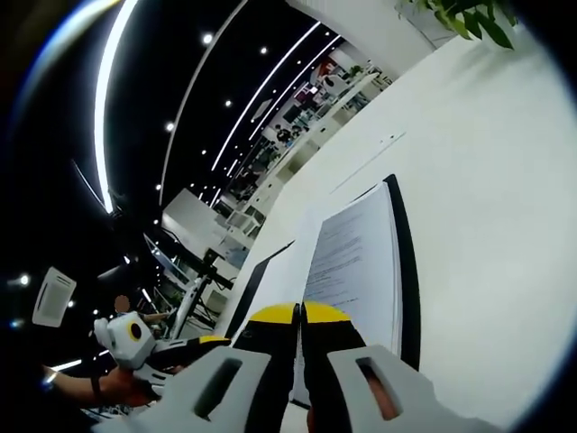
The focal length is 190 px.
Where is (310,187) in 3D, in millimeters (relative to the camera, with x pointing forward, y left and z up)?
(650, -50, 116)

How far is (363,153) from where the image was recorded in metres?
0.434

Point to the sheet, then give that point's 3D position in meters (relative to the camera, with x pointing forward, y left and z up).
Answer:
[348,253], at (0.239, -0.068, -0.042)

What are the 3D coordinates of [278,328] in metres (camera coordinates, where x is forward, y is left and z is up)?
(0.075, 0.008, -0.048)

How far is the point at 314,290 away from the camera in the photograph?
0.246 meters

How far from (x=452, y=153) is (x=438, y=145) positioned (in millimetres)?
39

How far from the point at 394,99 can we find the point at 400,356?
0.694m

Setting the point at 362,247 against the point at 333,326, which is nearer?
the point at 333,326

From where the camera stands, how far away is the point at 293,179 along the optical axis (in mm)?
1065

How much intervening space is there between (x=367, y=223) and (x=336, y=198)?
0.169 meters

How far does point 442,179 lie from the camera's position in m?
0.176

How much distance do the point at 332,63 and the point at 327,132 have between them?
531.6 centimetres

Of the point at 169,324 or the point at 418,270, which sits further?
the point at 169,324

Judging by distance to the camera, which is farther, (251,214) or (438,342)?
(251,214)

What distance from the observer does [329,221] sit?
13.68 inches

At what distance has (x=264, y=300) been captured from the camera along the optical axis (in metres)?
0.368

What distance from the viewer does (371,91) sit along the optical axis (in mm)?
3617

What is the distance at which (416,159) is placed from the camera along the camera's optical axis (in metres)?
0.241
